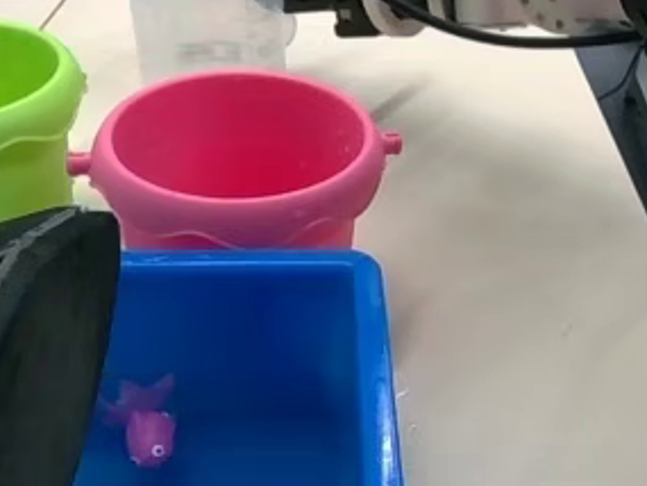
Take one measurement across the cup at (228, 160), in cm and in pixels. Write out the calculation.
Real span ≈ 12.1 cm
Opposite edges: (69, 160), (384, 160)
Apparent span = 384 - 69 = 315 px
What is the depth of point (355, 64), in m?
0.566
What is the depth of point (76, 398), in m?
0.086
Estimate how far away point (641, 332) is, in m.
0.385
